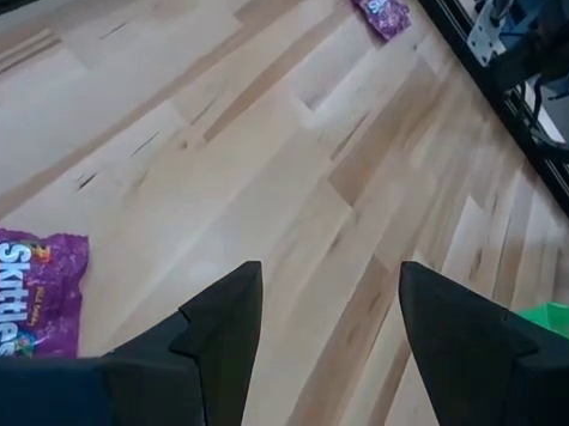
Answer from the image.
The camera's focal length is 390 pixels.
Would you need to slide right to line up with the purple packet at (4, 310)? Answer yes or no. no
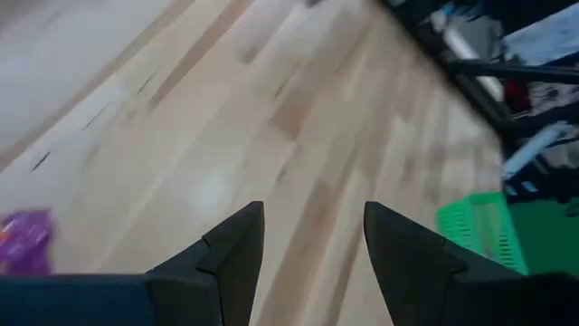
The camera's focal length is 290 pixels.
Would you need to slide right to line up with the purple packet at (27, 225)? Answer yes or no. no
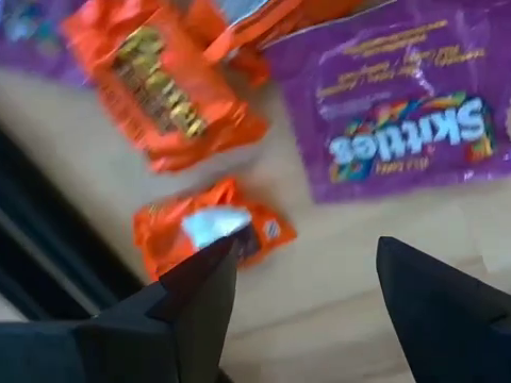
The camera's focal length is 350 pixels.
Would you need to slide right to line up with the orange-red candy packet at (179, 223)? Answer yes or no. no
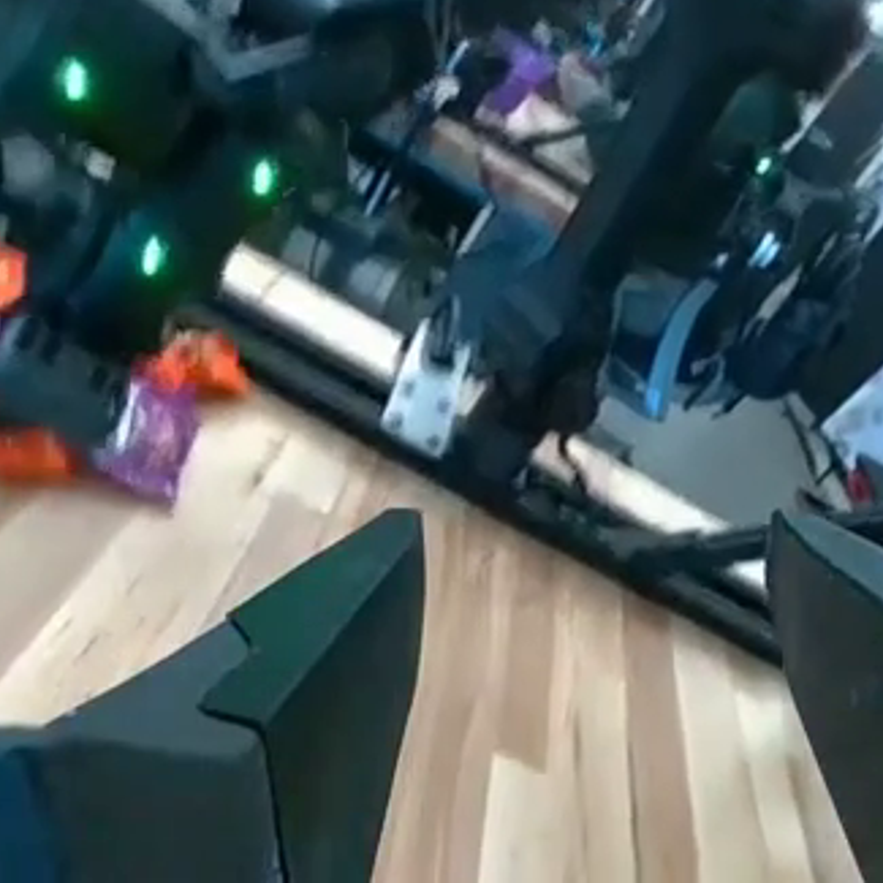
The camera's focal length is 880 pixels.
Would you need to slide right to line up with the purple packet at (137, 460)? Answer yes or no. no
